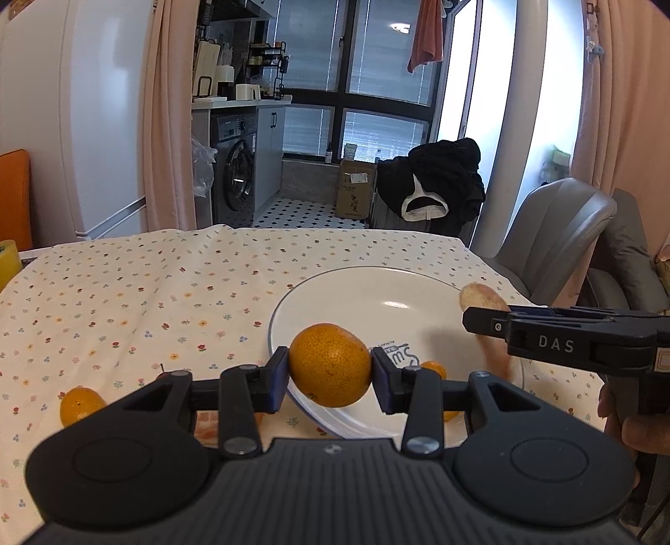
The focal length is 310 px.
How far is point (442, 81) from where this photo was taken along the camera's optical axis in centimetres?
202.1

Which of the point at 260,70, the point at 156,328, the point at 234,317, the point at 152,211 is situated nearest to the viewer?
the point at 156,328

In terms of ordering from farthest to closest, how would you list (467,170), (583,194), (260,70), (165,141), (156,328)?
(260,70) → (467,170) → (165,141) → (583,194) → (156,328)

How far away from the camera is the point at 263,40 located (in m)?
2.108

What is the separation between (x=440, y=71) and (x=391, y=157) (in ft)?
3.013

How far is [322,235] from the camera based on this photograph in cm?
46.2

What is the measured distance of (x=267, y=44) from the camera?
2079 millimetres

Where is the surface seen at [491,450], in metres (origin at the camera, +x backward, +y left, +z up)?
(-0.052, -0.034, -0.036)

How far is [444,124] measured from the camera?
6.754 feet

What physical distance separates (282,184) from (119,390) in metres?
2.710

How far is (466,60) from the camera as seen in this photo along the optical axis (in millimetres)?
1550

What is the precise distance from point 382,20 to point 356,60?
0.462m

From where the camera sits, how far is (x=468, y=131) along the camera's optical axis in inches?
62.10

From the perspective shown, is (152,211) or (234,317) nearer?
(234,317)

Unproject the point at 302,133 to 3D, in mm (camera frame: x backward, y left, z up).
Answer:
(-2583, 268, 1316)

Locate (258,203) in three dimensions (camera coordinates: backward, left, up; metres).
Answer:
(-2.259, 0.555, 0.579)

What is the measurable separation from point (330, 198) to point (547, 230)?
79.49 inches

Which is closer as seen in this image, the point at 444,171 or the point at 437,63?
the point at 444,171

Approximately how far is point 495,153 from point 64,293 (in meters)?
1.405

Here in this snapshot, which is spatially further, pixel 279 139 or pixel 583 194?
pixel 279 139

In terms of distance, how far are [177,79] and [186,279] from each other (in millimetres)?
990

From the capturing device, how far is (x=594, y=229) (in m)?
0.664

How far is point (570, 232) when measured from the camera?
0.771 meters
